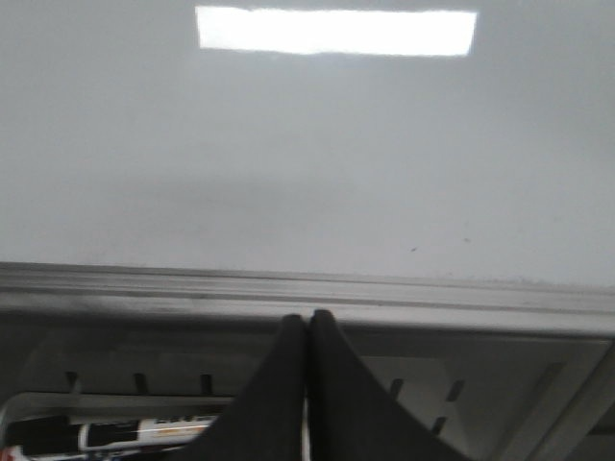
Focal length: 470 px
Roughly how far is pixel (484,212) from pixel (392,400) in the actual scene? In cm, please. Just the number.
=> 13.7
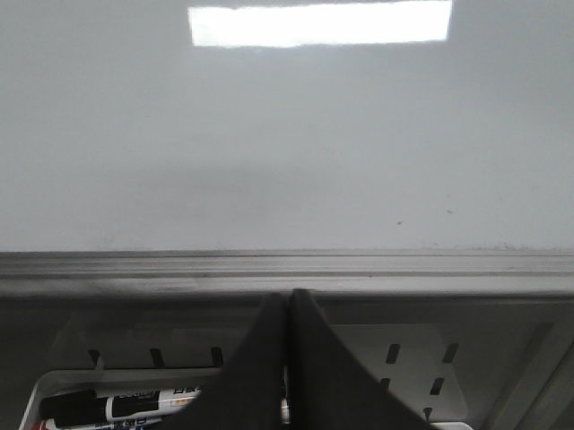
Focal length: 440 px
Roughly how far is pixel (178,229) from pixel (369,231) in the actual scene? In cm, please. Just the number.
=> 8.3
